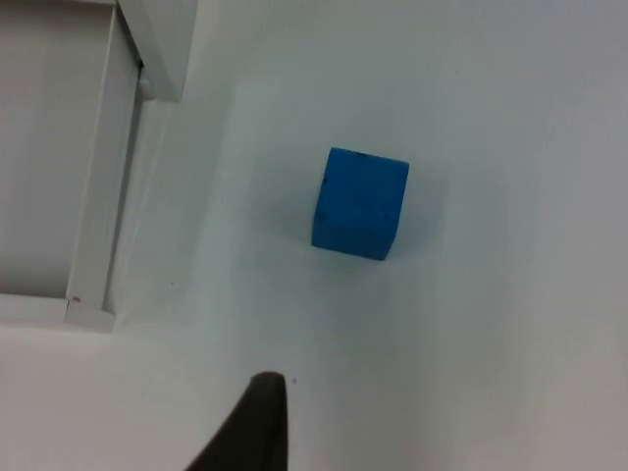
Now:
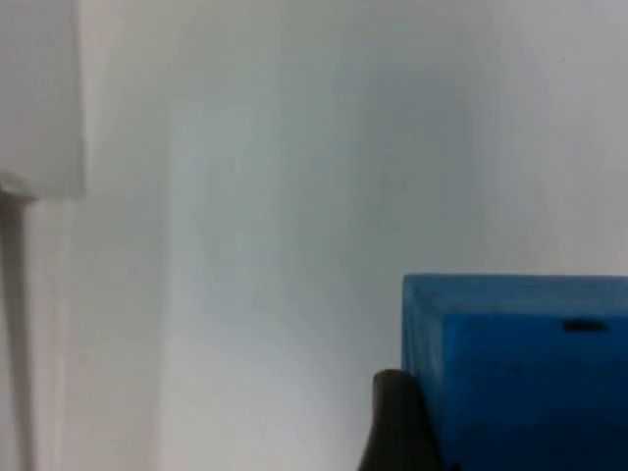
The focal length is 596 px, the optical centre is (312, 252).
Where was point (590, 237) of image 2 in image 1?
[464, 164]
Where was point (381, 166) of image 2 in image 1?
[352, 112]
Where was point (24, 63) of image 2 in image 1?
[175, 14]
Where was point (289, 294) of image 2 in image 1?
[290, 172]
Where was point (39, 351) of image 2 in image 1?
[136, 182]
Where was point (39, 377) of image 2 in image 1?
[133, 196]
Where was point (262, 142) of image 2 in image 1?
[287, 90]
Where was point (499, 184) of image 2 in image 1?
[417, 130]
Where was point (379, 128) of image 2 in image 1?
[354, 92]
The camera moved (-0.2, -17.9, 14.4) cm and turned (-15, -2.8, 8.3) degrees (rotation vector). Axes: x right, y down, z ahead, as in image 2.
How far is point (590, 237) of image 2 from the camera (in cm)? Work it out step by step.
In image 1: (464, 164)
Lens distortion: small
Without the rotation = (464, 164) rotated by (15, 2.8, -8.3) degrees = (482, -34)
Disparity in y = -34 - 237 = -271 px
Pixels from centre = -34 - 252 = -286 px
Depth = (focal length * move down - pixels from centre * move ahead) / disparity = (596 * (-17.9) - (-286) * 14.4) / (-271) = (-10668.4 - (-4118.4)) / (-271) = -6550 / (-271) = 24.2 cm
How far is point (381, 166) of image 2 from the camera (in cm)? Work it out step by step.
In image 1: (352, 112)
Lens distortion: small
Without the rotation = (352, 112) rotated by (15, 2.8, -8.3) degrees = (352, -76)
Disparity in y = -76 - 166 = -242 px
Pixels from centre = -76 - 252 = -328 px
Depth = (focal length * move down - pixels from centre * move ahead) / disparity = (596 * (-17.9) - (-328) * 14.4) / (-242) = (-10668.4 - (-4723.2)) / (-242) = -5945.2 / (-242) = 24.6 cm
